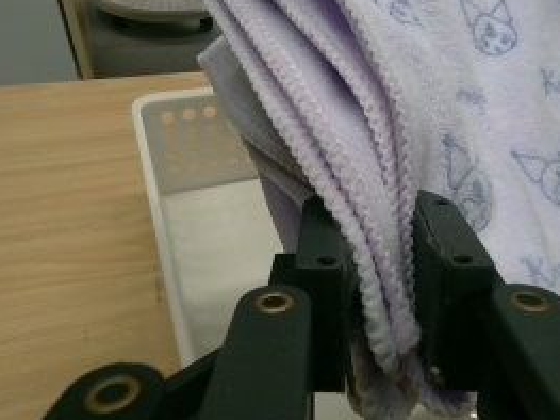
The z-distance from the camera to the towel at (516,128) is 15.5 cm.
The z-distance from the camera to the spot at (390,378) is 9.0 cm.
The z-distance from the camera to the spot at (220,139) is 36.0 cm.
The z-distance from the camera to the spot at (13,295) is 30.6 cm.
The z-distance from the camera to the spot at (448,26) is 15.5 cm.
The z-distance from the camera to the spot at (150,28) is 187.4 cm.
